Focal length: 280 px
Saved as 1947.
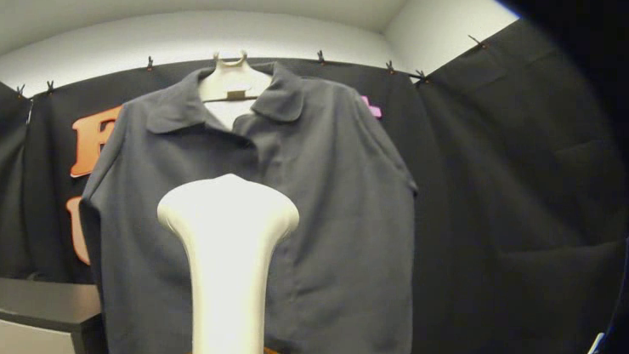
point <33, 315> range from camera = 7.5 inches
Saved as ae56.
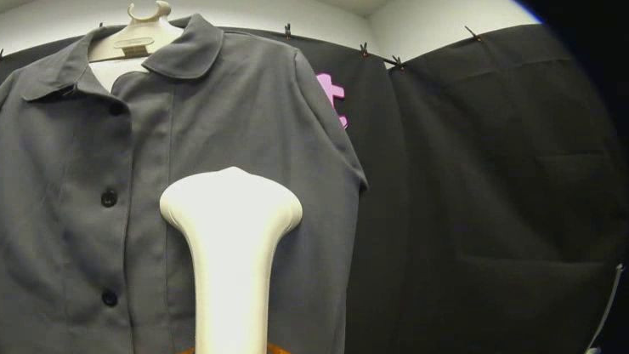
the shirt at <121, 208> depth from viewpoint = 7.5 inches
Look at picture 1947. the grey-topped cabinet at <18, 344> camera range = 6.0 inches
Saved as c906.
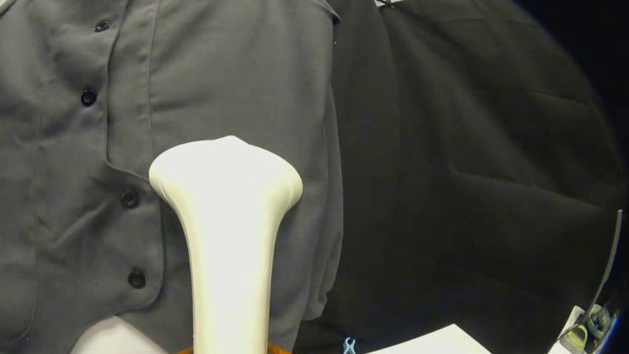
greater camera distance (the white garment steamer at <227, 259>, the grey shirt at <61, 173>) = The grey shirt
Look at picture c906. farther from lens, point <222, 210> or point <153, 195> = Point <153, 195>
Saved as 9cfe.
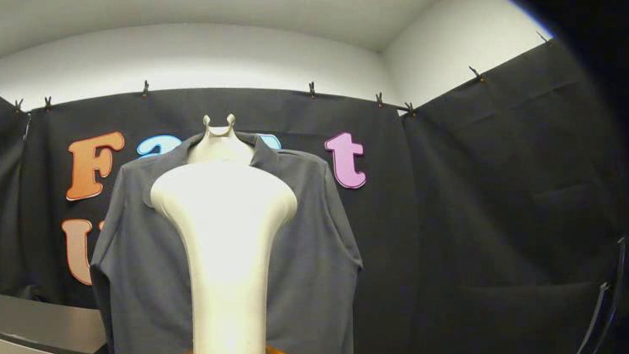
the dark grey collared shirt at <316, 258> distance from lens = 17.7 inches
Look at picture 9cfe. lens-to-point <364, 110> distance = 57.2 inches
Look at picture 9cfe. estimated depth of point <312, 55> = 81.8 inches
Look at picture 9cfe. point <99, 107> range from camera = 41.5 inches
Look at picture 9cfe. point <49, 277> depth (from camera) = 28.6 inches
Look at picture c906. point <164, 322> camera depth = 7.2 inches
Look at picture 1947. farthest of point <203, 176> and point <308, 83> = Point <308, 83>
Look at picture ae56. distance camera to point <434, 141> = 43.9 inches
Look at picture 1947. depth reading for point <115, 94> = 39.5 inches
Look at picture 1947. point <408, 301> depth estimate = 12.4 inches
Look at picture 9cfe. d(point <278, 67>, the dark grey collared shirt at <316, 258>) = 70.7 inches
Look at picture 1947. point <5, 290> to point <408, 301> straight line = 29.1 inches
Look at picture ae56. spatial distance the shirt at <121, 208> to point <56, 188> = 3.0 inches
